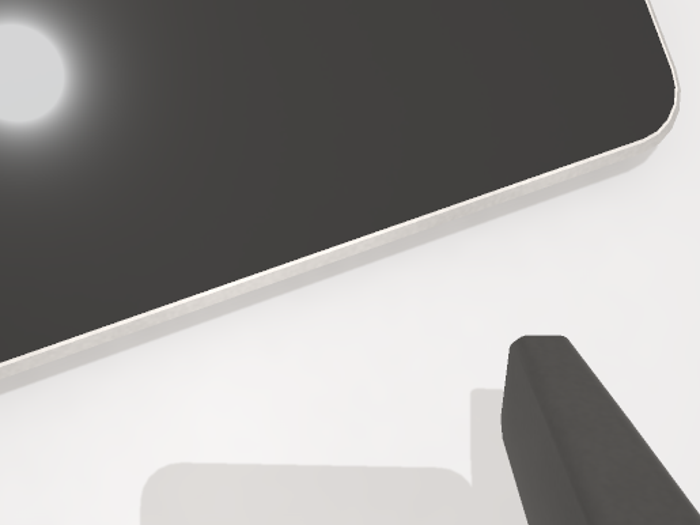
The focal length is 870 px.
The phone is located four centimetres from the end effector's fingertips.
